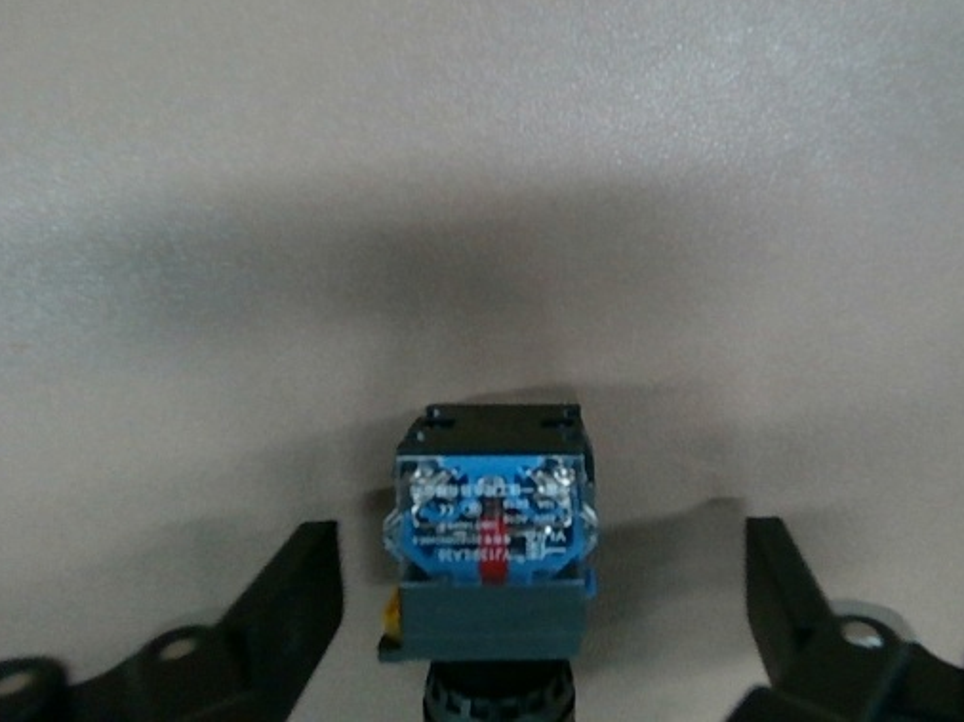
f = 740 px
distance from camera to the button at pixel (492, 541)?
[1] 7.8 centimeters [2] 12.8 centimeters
2
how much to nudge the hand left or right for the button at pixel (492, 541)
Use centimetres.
0.7 centimeters to the left
